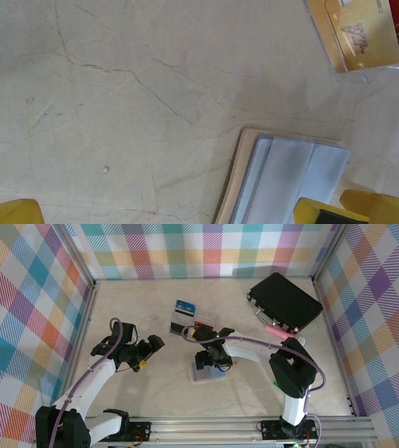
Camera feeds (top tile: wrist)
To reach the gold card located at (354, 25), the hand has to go right.
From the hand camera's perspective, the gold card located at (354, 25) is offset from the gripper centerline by seven millimetres up.
